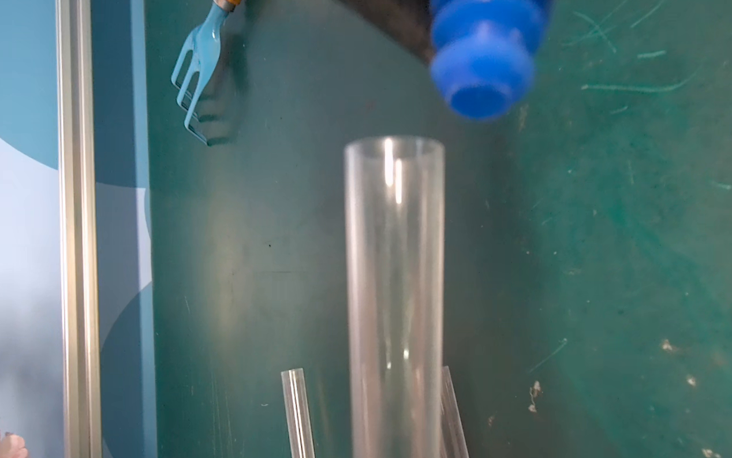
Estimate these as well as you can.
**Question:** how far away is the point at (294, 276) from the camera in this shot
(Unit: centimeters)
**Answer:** The depth is 27.6 centimeters.

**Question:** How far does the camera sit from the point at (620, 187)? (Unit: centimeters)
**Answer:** Maybe 13.4 centimeters.

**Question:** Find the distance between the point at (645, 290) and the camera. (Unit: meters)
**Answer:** 0.125 meters.

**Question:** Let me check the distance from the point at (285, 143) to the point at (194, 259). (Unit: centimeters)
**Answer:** Approximately 17.9 centimeters.

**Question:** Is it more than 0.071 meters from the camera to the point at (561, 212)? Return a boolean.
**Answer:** true

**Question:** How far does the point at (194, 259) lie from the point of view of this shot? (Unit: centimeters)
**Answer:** Estimated at 40.5 centimeters.

